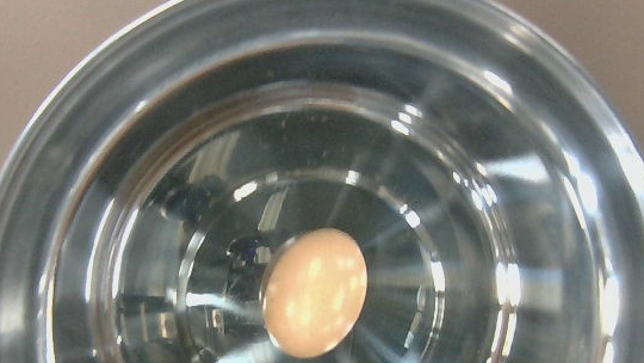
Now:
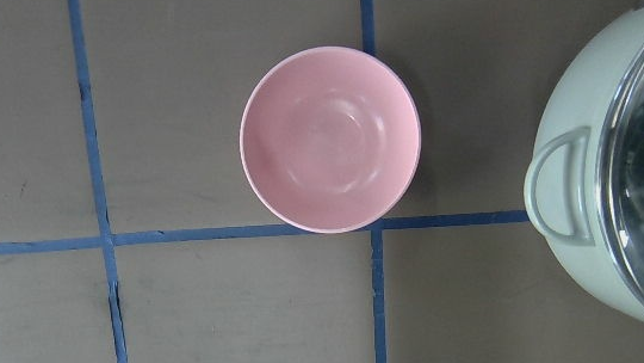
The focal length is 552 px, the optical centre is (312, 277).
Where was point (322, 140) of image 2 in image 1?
out of view
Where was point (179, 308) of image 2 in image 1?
out of view
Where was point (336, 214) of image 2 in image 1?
out of view
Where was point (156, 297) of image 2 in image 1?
out of view
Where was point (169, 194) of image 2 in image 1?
out of view
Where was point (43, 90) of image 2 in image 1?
out of view
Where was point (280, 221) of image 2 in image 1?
out of view
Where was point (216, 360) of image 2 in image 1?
out of view
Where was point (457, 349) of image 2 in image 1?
out of view
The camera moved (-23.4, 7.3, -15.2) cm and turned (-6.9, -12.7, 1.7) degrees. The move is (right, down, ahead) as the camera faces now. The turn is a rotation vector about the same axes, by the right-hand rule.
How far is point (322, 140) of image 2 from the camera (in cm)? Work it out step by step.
In image 1: out of view, so can't triangulate
Depth ≈ 45.2 cm
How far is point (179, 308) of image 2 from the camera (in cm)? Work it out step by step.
In image 1: out of view, so can't triangulate
Depth ≈ 49.9 cm
